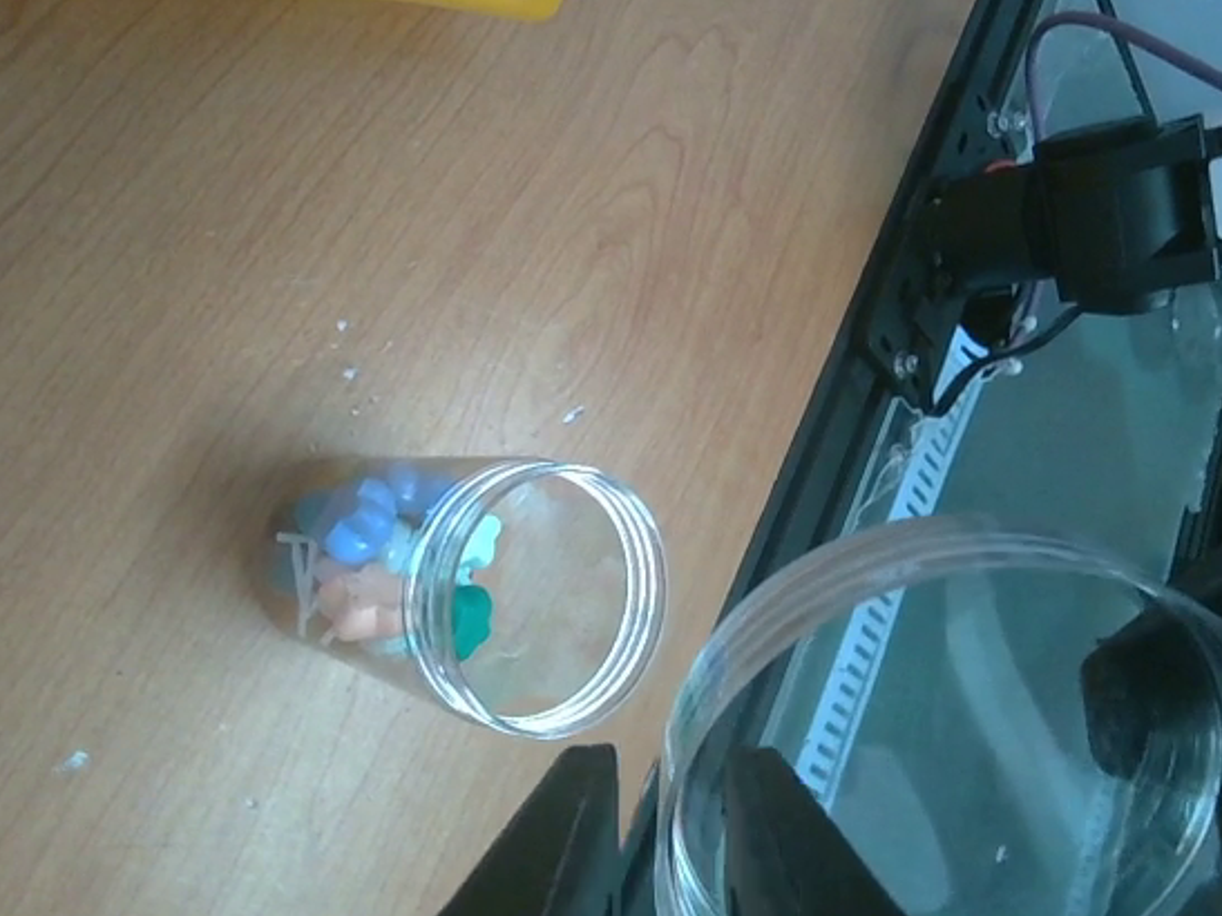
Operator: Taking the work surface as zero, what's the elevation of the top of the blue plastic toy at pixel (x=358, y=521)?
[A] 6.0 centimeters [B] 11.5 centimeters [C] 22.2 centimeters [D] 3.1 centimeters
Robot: [A] 6.0 centimeters
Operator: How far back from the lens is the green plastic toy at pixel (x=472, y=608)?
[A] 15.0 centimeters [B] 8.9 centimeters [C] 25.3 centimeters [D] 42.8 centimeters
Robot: [C] 25.3 centimeters
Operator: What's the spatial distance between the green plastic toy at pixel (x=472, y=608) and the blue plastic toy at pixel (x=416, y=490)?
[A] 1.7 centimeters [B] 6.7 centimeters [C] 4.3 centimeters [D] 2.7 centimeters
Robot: [C] 4.3 centimeters
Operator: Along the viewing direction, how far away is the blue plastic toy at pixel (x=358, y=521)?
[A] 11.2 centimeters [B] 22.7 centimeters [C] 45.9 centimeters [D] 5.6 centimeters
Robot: [B] 22.7 centimeters
